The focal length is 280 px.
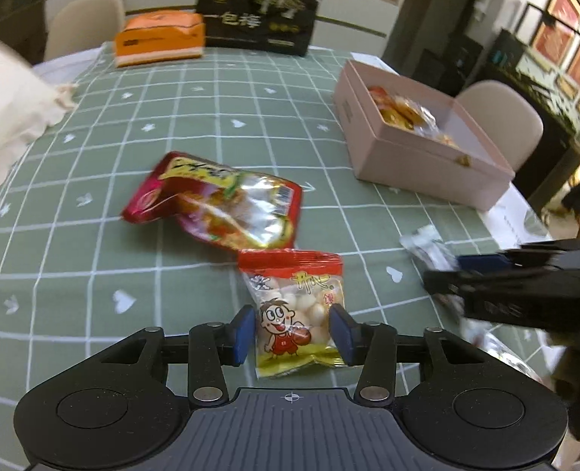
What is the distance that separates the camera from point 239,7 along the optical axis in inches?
15.82

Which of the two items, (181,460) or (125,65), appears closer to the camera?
(181,460)

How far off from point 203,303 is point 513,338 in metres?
0.28

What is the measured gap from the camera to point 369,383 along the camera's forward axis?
0.06 m

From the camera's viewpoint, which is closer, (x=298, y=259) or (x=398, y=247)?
(x=298, y=259)

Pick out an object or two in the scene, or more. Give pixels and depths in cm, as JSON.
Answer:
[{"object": "cartoon boy", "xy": [281, 339], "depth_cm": 13.9}, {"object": "green checked tablecloth", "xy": [100, 240], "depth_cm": 17.7}, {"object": "pink box", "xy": [414, 160], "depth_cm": 25.0}, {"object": "red shiny snack bag", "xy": [218, 202], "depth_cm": 19.1}]

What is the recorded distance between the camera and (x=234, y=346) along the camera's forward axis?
0.09 metres

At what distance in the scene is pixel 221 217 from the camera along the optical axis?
7.32 inches

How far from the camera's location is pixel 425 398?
0.05m

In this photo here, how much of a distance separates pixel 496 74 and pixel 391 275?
7.363 feet

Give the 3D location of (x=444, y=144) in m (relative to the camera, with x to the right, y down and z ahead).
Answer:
(0.147, -0.088, 0.234)

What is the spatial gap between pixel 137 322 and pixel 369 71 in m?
0.41

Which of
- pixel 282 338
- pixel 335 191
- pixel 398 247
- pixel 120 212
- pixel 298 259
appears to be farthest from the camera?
pixel 335 191

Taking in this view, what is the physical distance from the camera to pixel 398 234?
242mm

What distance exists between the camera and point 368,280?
0.20 meters

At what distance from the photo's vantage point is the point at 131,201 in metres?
0.18

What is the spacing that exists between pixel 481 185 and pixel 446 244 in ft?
0.32

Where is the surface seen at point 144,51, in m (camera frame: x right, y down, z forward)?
(-0.239, -0.306, 0.348)
